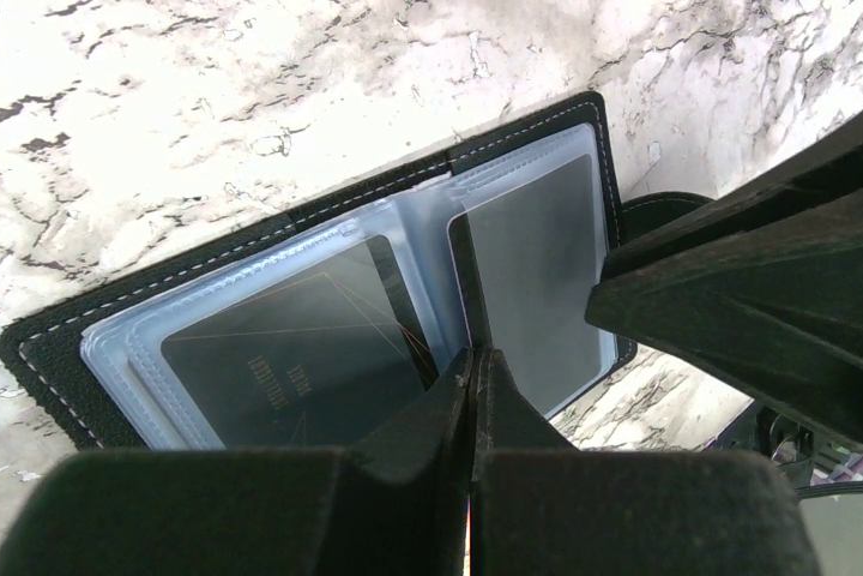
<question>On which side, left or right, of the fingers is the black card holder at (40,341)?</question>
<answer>Left.</answer>
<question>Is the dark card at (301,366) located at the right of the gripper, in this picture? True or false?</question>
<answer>False.</answer>
